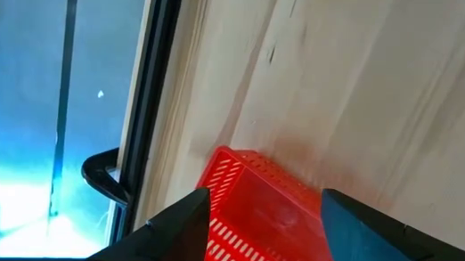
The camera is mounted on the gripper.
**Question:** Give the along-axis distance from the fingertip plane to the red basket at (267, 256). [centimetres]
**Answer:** 14.9 centimetres

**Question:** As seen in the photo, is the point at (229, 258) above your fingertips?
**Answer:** no

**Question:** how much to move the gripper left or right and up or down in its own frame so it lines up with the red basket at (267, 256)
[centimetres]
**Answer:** 1.3 centimetres right, then 14.9 centimetres down

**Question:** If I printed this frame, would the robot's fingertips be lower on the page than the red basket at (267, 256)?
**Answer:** no

